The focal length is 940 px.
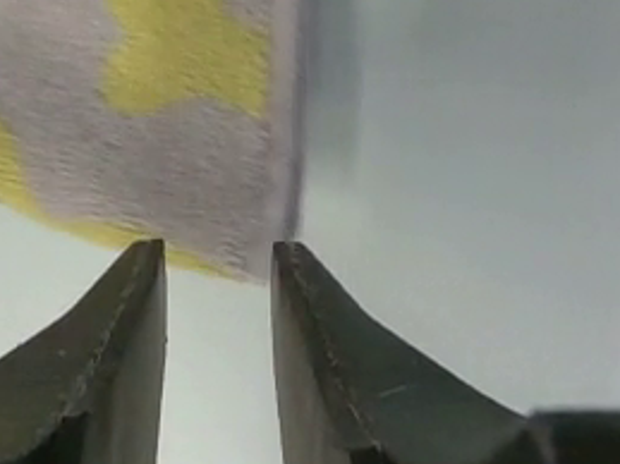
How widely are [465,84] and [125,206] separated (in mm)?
77

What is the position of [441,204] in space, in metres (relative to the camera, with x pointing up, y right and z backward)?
(0.006, 0.028, -0.206)

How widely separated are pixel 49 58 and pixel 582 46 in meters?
0.11

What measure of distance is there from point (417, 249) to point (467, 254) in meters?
0.01

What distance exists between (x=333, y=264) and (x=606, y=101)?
0.235 feet

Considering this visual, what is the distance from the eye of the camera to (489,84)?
19.1 centimetres

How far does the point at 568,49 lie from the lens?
18.3cm

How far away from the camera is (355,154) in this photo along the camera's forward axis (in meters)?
0.21

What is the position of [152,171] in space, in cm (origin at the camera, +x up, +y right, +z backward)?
(1.3, -3.4, -19.8)

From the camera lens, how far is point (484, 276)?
21.1 centimetres

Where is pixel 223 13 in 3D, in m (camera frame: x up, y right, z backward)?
(0.044, -0.018, -0.187)

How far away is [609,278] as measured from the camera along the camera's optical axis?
20.1 cm

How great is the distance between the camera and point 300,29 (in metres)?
0.18

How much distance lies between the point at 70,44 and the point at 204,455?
4.95 inches

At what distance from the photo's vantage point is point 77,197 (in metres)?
0.20

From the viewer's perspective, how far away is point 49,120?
19.8cm

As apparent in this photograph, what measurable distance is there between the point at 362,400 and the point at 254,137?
0.12 m

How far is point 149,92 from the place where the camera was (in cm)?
19.5
